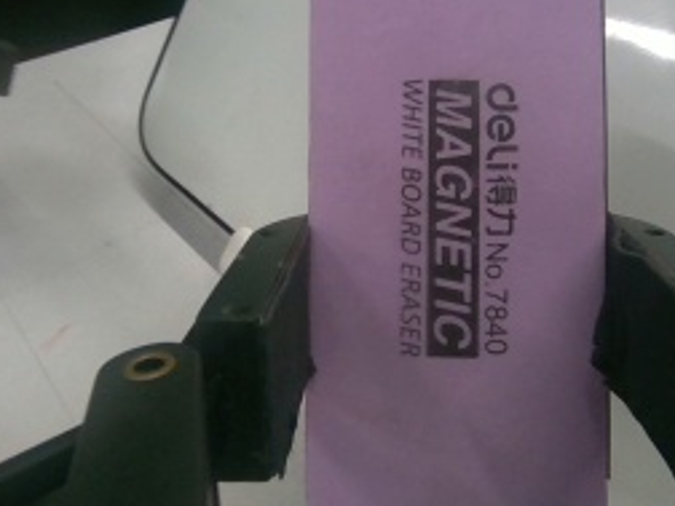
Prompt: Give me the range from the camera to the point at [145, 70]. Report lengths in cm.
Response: about 44.6 cm

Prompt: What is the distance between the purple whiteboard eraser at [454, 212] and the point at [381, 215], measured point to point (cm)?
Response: about 1.1 cm

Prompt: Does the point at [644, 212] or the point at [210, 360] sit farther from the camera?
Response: the point at [644, 212]

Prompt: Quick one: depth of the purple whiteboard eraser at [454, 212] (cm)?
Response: about 8.6 cm

